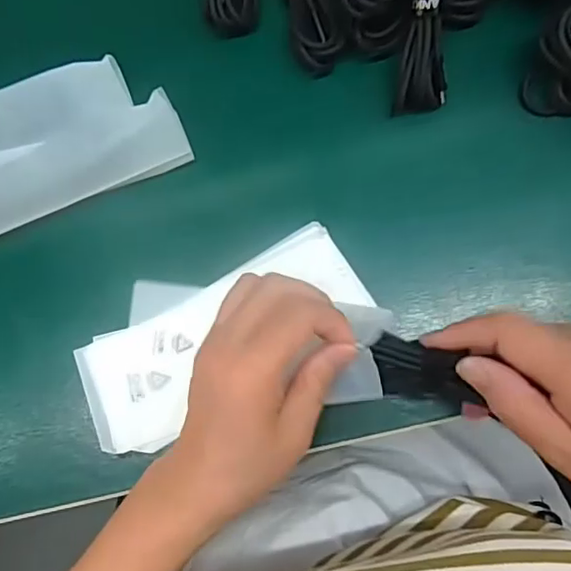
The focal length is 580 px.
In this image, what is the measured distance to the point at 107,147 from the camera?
0.338m

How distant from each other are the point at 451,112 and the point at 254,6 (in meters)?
0.144

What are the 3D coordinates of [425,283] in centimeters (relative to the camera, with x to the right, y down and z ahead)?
(8.0, -0.1, 36.1)

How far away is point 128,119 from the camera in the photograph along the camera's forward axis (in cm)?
33.3

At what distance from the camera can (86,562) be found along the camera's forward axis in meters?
0.300

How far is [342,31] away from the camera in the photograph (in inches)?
14.17

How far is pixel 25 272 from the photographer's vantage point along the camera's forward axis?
57.6 centimetres

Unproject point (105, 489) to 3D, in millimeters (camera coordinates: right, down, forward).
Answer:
(-114, 127, 347)

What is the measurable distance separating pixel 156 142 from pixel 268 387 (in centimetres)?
16.8

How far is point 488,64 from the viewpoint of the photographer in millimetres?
375

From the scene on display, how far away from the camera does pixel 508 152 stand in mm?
371

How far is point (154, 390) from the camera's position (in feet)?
1.145

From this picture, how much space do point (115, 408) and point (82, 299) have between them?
0.938ft

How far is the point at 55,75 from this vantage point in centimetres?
35.9

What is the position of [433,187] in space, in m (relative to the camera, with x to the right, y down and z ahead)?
(0.087, -0.060, 0.372)
